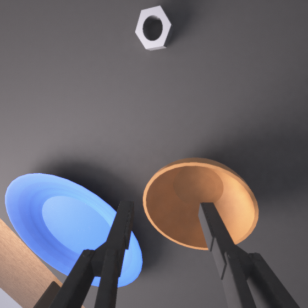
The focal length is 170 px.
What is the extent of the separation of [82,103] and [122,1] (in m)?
0.103

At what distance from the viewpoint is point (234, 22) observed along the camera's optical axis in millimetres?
130

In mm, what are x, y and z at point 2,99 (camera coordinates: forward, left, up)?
(224, 198, 72)

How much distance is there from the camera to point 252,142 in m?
0.163

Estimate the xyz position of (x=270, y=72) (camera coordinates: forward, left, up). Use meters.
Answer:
(0.137, -0.094, 0.065)

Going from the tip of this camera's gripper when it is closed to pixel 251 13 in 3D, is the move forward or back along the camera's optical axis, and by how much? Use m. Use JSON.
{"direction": "back", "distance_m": 0.030}

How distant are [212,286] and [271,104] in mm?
282

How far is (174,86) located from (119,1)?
0.269 ft

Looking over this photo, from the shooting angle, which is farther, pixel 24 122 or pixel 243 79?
pixel 24 122

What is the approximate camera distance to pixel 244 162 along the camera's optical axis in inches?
6.82

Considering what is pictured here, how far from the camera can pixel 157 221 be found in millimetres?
189

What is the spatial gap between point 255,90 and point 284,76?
21 millimetres

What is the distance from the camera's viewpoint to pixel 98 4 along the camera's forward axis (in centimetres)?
14.9

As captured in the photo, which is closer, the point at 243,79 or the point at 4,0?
the point at 243,79

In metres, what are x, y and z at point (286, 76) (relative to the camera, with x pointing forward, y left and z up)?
(0.135, -0.105, 0.061)

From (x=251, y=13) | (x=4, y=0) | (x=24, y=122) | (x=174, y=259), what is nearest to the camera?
(x=251, y=13)

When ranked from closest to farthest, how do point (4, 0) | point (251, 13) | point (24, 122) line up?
point (251, 13) < point (4, 0) < point (24, 122)

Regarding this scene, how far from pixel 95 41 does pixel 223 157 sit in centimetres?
17.0

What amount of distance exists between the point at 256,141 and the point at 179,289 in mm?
291

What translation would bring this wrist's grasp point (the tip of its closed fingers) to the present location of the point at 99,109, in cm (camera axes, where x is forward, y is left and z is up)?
(3.7, 7.3, 9.9)

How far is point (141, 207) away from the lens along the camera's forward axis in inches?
9.45

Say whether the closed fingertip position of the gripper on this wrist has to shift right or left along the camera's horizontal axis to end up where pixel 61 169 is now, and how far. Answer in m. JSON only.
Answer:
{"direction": "left", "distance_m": 0.148}

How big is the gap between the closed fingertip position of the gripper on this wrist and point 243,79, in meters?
0.129

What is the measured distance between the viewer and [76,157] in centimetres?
23.2

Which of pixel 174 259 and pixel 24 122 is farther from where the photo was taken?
pixel 174 259

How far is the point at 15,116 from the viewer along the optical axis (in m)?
0.231

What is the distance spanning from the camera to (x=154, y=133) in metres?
0.186
